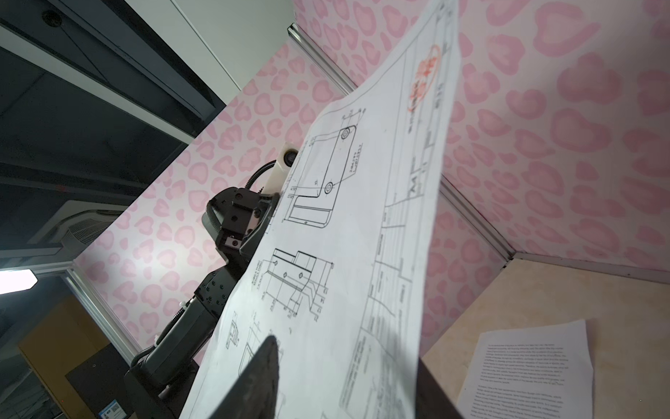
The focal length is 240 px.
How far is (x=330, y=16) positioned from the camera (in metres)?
0.630

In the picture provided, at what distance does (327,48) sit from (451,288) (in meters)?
0.789

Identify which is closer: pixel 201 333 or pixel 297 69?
pixel 201 333

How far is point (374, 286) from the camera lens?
0.093 meters

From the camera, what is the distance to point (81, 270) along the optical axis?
0.802 metres

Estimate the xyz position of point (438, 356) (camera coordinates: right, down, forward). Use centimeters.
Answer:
(25.6, 34.1, 60.7)

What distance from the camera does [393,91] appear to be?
0.124 meters

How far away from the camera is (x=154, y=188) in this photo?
812mm

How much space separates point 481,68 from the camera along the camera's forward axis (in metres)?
0.400

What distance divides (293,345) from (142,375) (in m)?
0.453

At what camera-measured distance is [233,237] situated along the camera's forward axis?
281mm

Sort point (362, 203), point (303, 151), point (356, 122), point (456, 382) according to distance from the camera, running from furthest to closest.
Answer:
1. point (456, 382)
2. point (303, 151)
3. point (356, 122)
4. point (362, 203)

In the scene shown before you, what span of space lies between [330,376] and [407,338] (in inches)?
1.58

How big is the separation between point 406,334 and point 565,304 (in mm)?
566

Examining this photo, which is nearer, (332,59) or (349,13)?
(349,13)

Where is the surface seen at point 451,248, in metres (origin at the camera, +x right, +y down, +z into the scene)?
(0.360, 0.113, 0.758)

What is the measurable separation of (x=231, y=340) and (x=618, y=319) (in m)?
0.541

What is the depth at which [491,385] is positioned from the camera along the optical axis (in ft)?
1.460

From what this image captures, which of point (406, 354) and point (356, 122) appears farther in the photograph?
point (356, 122)

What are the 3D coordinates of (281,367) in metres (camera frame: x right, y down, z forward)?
(-0.027, 0.074, 0.121)

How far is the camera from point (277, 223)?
194 millimetres

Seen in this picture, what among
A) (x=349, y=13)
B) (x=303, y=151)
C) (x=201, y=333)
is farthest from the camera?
(x=349, y=13)

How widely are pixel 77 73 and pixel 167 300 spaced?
5.060ft
